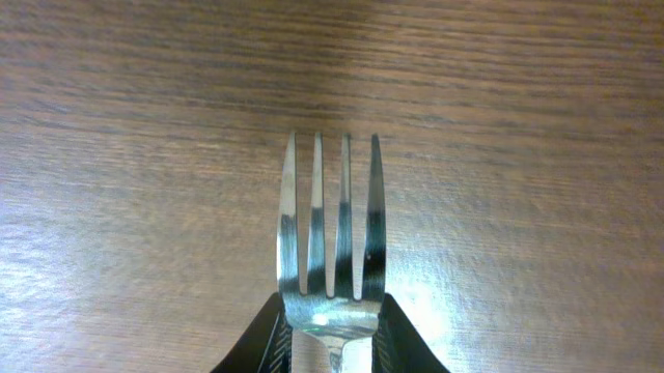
What is the up/down distance the TCP must travel in the tool frame to align with the fork near <337, 317>? Give it in mm.
Answer: 1 millimeter down.
Estimate how far the fork near <337, 317> sits to the left or right of the gripper tips. Give it in mm.
Answer: 3 millimeters to the right.
